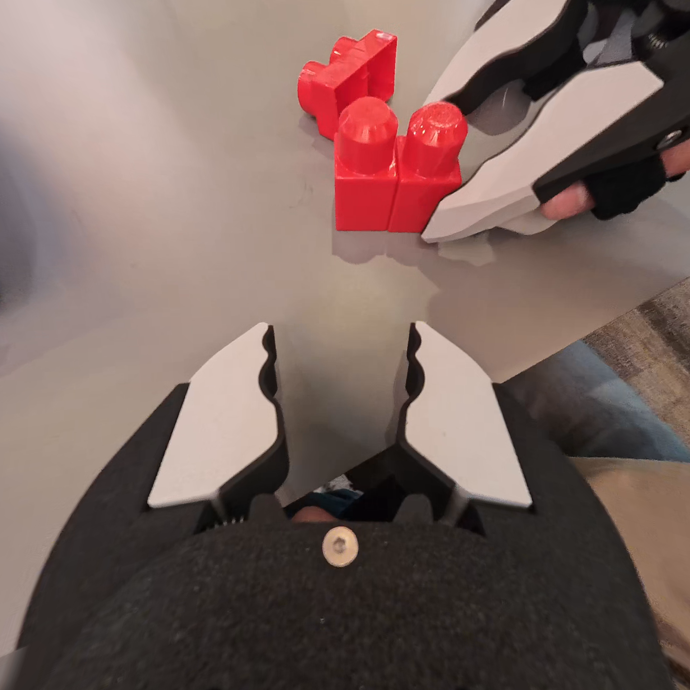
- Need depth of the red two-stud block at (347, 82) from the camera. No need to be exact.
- 0.18 m
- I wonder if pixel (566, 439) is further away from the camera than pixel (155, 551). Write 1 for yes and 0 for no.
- 1
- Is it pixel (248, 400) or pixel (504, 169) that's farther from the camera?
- Pixel (504, 169)
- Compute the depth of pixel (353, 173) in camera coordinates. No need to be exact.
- 0.14 m
